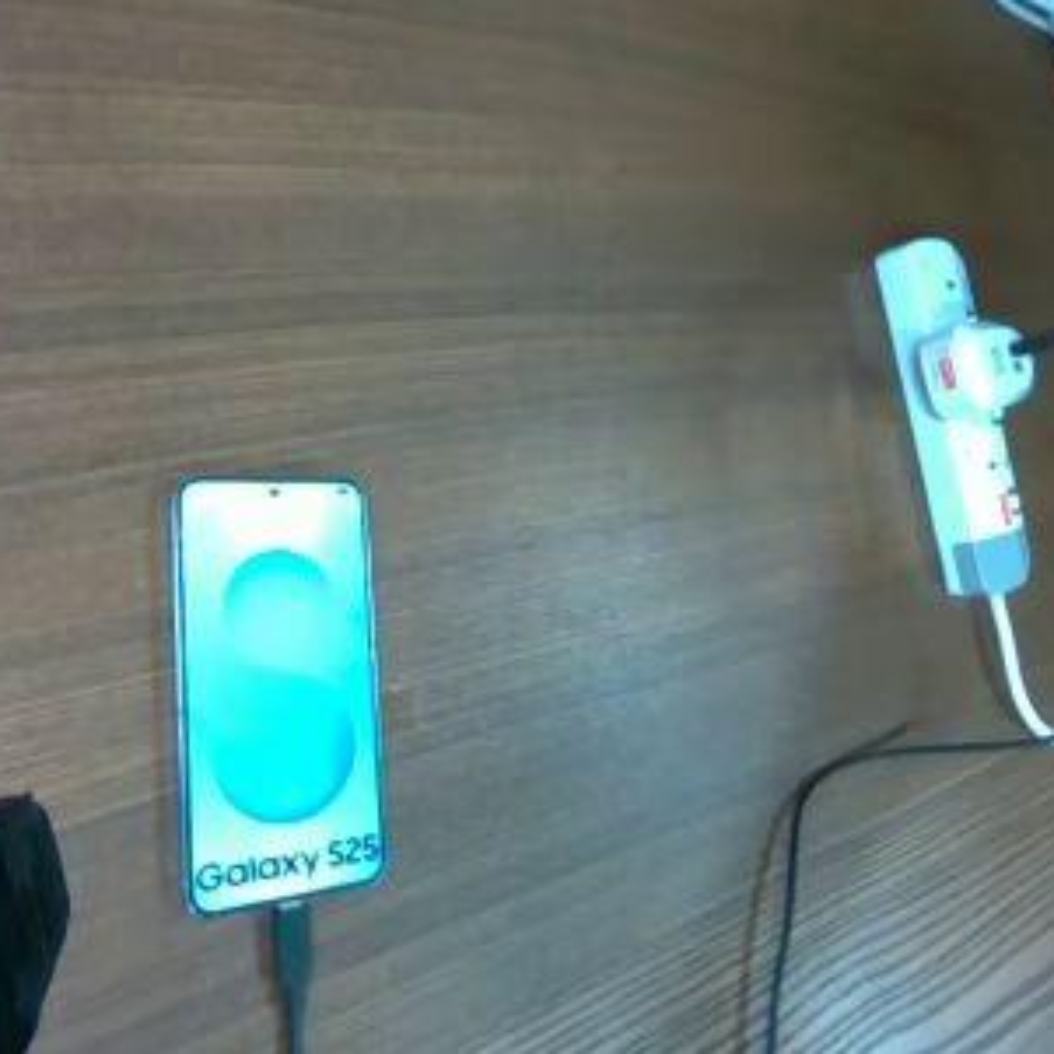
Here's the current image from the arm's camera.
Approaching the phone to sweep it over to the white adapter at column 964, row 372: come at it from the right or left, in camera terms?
left

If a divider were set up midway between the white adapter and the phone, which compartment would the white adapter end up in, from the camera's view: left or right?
right

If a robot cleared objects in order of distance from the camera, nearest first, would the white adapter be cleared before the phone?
no

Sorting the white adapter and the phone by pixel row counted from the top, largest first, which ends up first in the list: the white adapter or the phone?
the phone

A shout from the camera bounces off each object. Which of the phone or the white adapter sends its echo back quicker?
the phone

